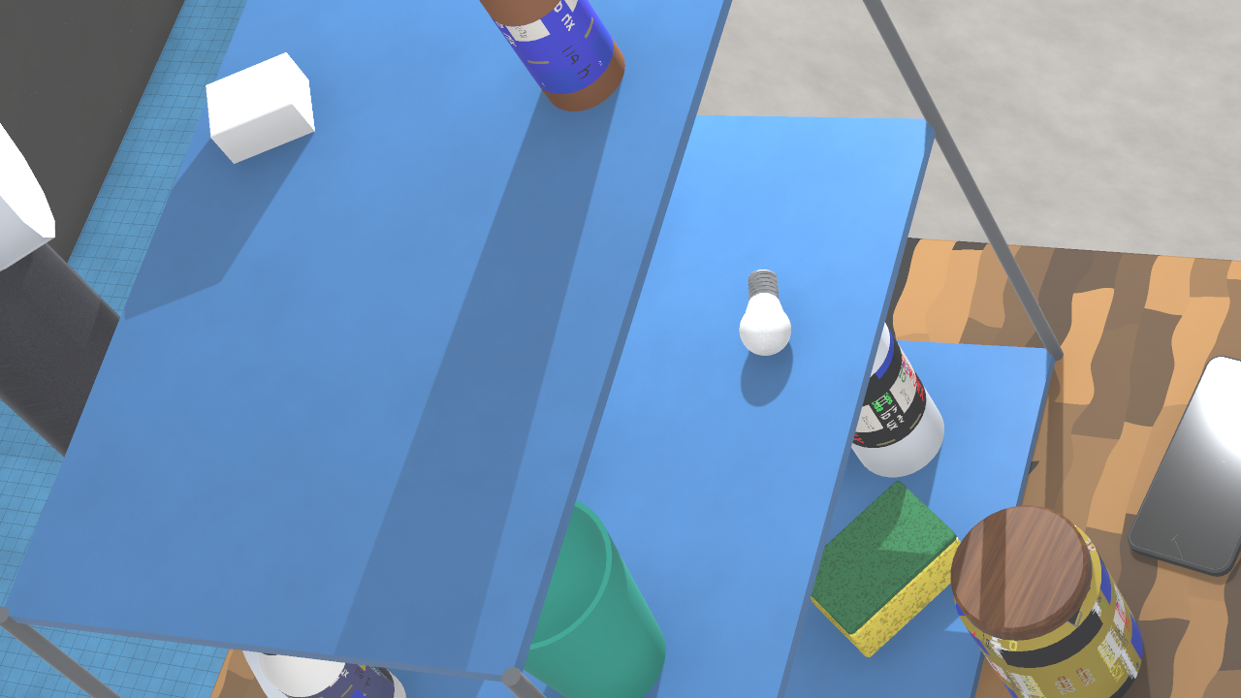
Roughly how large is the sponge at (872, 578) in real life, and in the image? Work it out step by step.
Real size ≈ 9.2 cm
Edge pixels: (828, 619), (938, 518)
Apparent size = √((938 − 828)² + (619 − 518)²) = 149 px
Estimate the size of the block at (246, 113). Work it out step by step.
Real size ≈ 5.4 cm
Edge pixels: (209, 128), (309, 88)
Apparent size = √((309 − 209)² + (128 − 88)²) = 108 px
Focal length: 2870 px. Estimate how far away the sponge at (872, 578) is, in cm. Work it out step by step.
Distance = focal length × real size ÷ apparent size = 2870 × 9.2 ÷ 149 = 177.2 cm
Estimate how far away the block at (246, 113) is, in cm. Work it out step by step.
Distance = focal length × real size ÷ apparent size = 2870 × 5.4 ÷ 108 = 143.5 cm
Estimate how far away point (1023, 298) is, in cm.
178.7
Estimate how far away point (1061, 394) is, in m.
1.834
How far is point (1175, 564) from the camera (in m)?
1.740
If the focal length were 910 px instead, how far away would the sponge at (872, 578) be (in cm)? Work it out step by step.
Distance = focal length × real size ÷ apparent size = 910 × 9.2 ÷ 149 = 56.2 cm
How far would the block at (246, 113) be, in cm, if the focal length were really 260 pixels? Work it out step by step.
Distance = focal length × real size ÷ apparent size = 260 × 5.4 ÷ 108 = 13.0 cm
